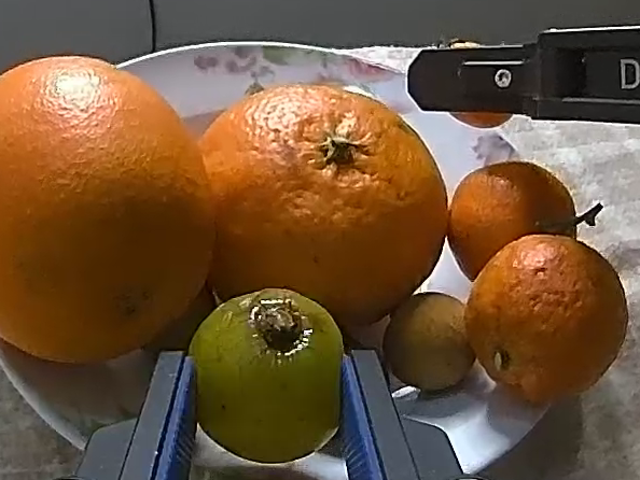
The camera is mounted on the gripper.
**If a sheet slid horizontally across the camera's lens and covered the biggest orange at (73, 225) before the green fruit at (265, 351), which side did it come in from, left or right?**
left

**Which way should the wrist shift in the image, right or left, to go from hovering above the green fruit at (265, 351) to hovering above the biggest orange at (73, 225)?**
left

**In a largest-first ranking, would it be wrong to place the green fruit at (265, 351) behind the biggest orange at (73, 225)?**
no

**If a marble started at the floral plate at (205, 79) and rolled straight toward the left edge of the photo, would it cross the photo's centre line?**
no

